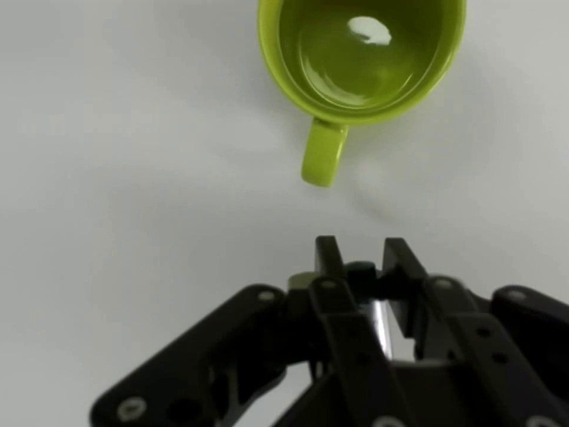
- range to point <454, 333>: 9.8 centimeters
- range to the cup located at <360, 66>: 26.8 centimeters
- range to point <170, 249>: 32.6 centimeters
